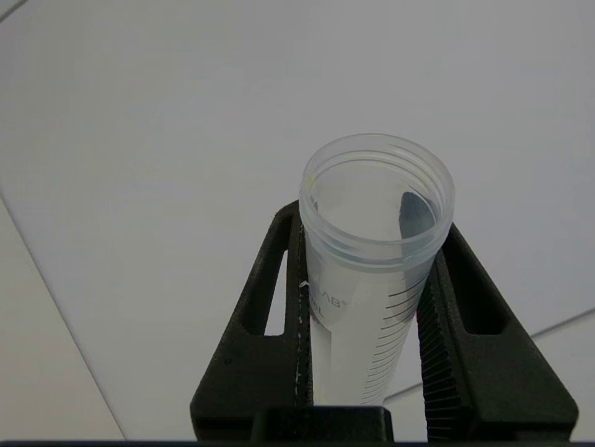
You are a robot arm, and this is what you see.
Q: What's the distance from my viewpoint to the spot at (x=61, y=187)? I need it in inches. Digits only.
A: 13.2
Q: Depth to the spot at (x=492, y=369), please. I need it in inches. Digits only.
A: 3.7
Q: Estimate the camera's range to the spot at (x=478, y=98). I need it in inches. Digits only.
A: 9.8
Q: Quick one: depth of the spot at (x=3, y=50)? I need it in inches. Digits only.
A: 13.3
